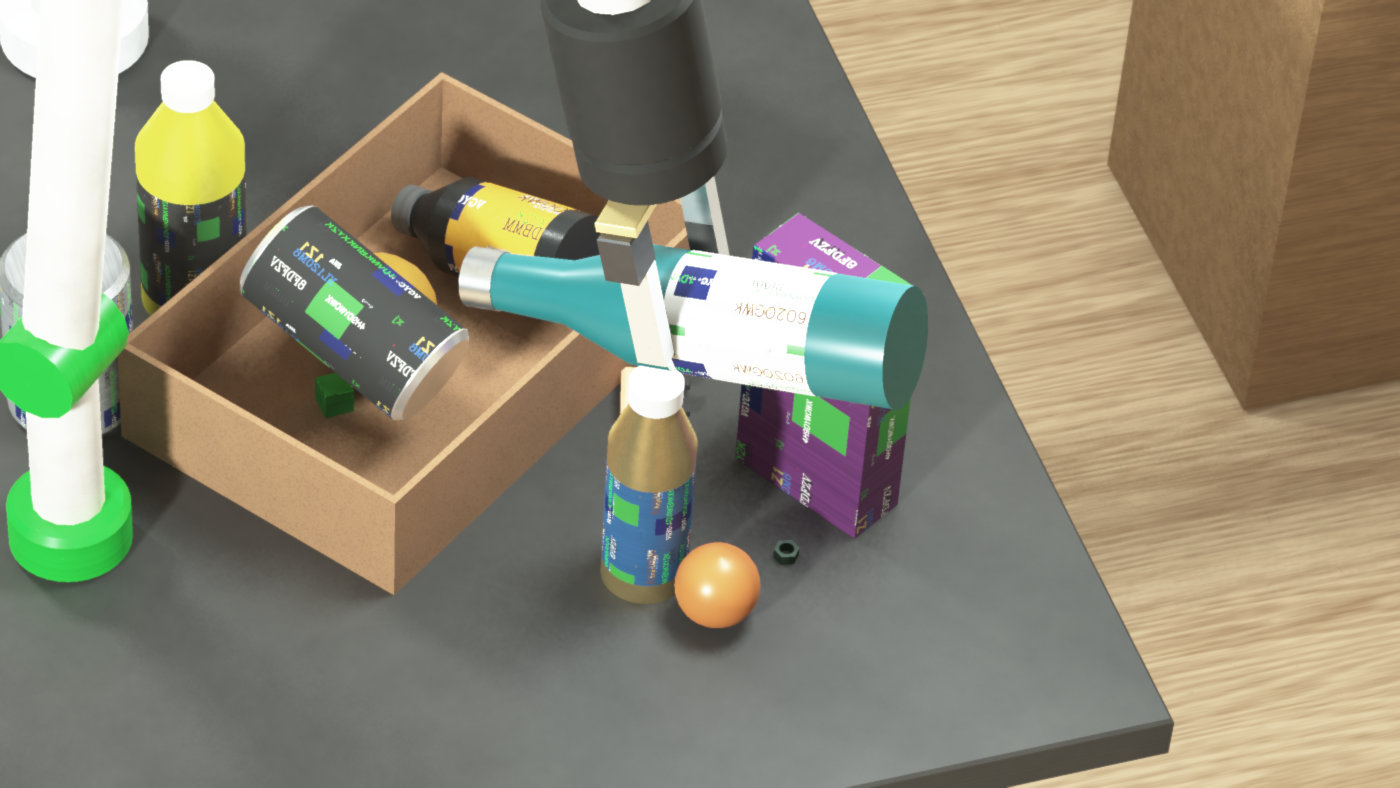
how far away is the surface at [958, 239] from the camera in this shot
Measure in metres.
3.76
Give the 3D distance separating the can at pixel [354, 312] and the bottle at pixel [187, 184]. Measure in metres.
0.14
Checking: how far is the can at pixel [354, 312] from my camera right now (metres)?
2.58
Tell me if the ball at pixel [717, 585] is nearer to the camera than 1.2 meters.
no
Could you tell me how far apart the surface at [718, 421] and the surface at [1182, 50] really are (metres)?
1.03
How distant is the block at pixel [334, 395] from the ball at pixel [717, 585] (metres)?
0.27
